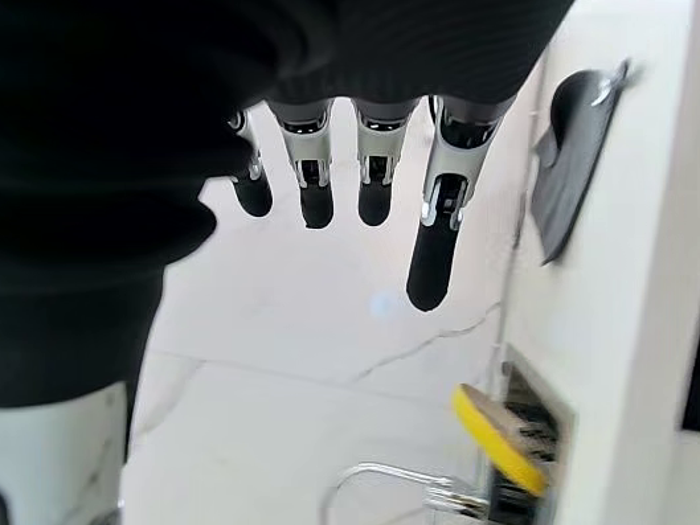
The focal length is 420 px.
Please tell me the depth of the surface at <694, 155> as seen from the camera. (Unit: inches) 12.6 in
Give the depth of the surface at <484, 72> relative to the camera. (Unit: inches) 3.0 in
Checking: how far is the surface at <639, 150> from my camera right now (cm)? 36.3 cm
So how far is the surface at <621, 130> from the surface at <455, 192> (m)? 0.377 m
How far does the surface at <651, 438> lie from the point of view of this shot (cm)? 32.0 cm
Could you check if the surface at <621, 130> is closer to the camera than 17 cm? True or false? false
